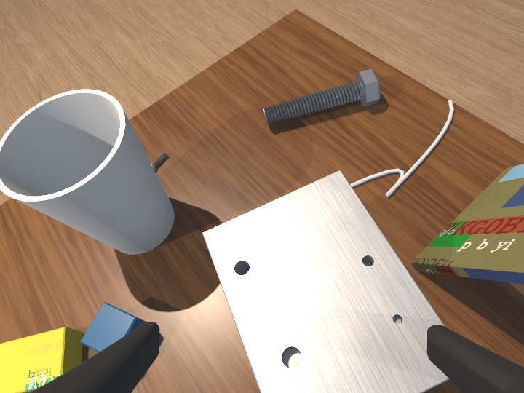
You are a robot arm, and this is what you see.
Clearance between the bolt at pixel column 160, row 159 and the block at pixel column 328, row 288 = 10.9 cm
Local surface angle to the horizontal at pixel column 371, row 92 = 60 degrees
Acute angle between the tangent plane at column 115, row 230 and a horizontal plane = 84 degrees
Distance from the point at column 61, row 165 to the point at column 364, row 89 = 22.5 cm
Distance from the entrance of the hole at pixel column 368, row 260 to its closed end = 1.0 cm
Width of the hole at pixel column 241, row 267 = 0.8 cm
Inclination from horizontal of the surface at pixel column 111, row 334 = 0 degrees
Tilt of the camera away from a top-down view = 32 degrees
